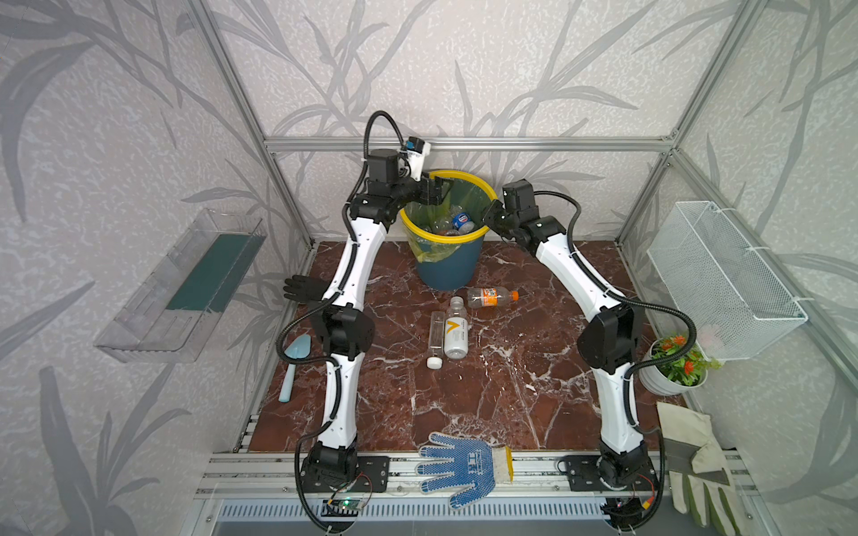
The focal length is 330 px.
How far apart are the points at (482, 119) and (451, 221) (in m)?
0.31
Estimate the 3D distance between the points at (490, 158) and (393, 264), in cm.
48.7
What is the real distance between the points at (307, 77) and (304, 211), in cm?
46.6
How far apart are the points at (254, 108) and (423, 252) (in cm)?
60.2
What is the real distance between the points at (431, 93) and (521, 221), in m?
0.46
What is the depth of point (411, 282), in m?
1.12
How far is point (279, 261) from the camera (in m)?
1.10
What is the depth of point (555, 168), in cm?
107.0
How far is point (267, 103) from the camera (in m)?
0.89
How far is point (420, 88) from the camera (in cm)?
87.7
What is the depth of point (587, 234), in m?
1.29
